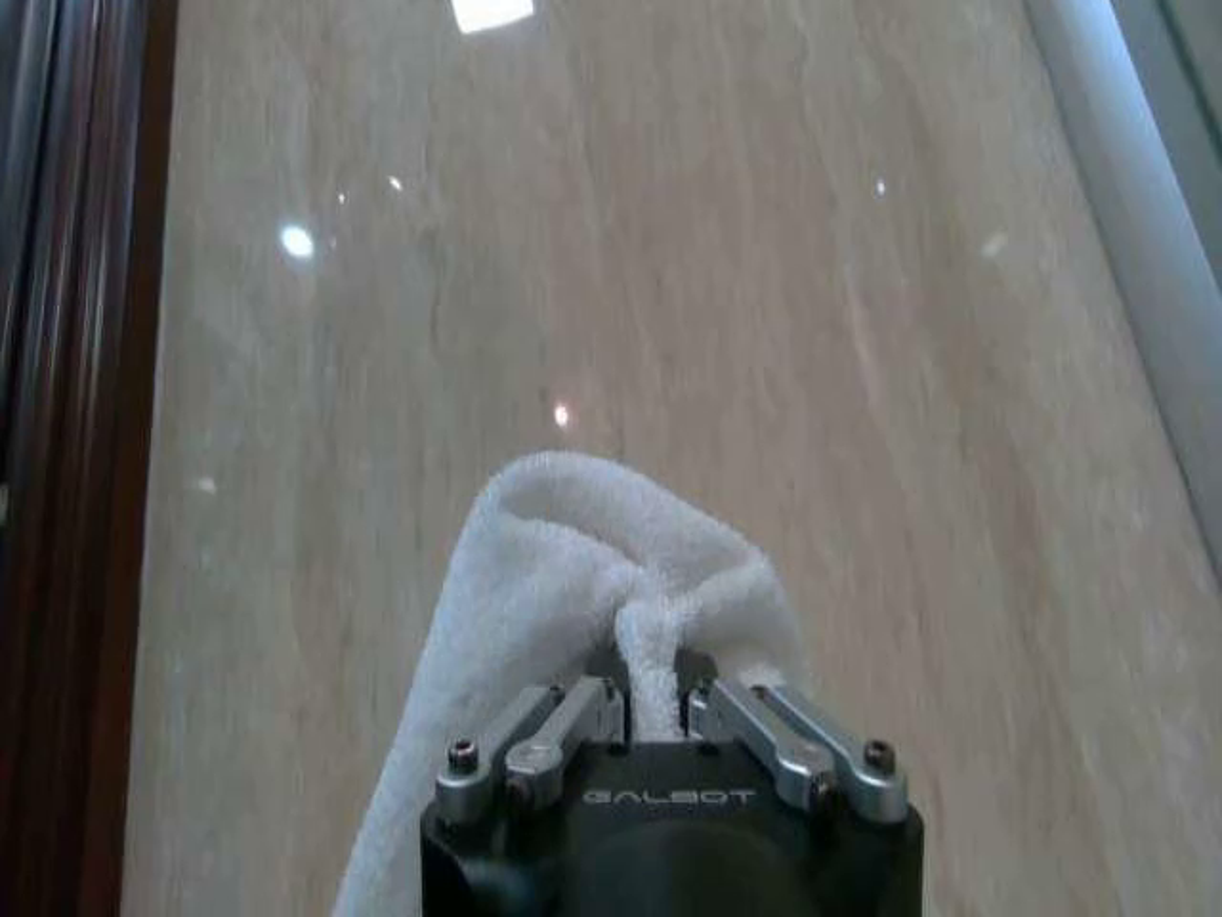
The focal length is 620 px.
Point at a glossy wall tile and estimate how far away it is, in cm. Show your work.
Pixel: (764, 228)
Edge pixels: (153, 458), (1173, 458)
Apparent size = 1173 - 153 = 1020 px
True size ≈ 50.4 cm
Depth = focal length * true size / apparent size = 620 * 50.4 / 1020 = 30.6 cm
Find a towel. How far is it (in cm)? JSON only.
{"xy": [571, 553], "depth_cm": 22.9}
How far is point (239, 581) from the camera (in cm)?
29.8
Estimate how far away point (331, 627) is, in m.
0.29
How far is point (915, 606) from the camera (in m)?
0.28
